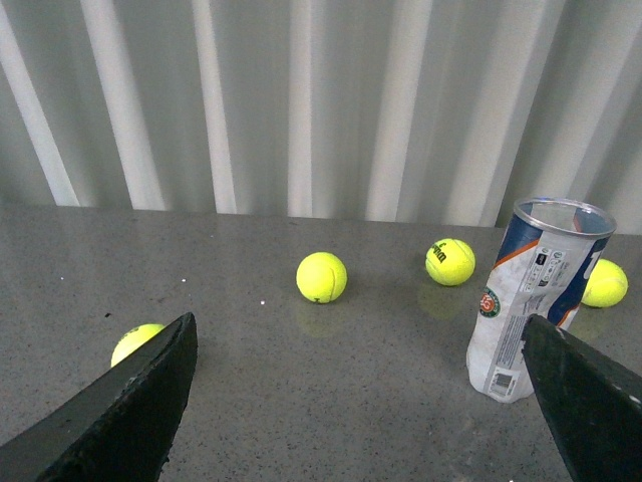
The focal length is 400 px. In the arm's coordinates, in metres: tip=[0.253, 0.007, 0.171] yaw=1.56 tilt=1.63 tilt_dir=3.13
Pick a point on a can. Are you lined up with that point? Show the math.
Can: at (532, 300)
Spot straight below the gripper: below the image
Offset right in the image ≈ 0.179 m
Offset up in the image ≈ 0.207 m
Image right, in the arm's axes = (cos(yaw), sin(yaw)) = (cos(1.56), sin(1.56)) = (0.011, 1.000)
Image up, in the arm's axes = (-sin(yaw), cos(yaw)) = (-1.000, 0.011)
Move = offset right × image right + offset up × image up = 0.179 × (0.011, 1.000) + 0.207 × (-1.000, 0.011) = (-0.205, 0.181) m
New position = tip + move = (0.253, 0.007) + (-0.205, 0.181) = (0.048, 0.188) m
Distance to move = √((-0.205)² + 0.181²) = 0.273 m
Lined up (within 0.02 m)? 0.273 ≥ 0.02, so no
